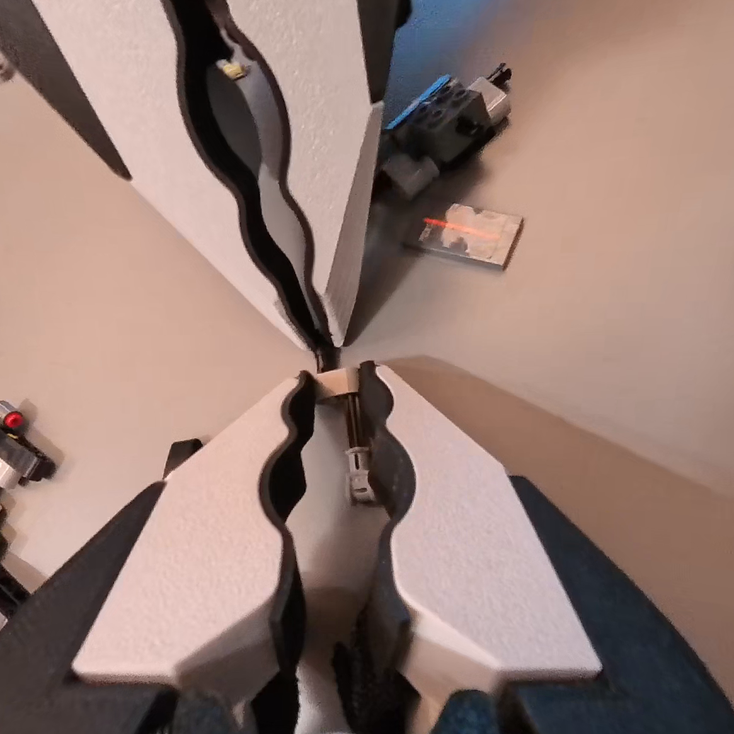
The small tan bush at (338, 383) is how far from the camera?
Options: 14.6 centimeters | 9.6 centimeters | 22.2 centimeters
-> 14.6 centimeters
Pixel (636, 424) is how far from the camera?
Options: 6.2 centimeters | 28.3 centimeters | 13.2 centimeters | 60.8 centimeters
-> 13.2 centimeters
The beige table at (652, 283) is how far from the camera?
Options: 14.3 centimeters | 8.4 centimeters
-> 14.3 centimeters
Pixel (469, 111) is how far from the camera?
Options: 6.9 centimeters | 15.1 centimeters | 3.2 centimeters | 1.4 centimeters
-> 15.1 centimeters
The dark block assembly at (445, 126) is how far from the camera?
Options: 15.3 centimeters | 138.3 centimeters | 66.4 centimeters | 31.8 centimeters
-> 15.3 centimeters
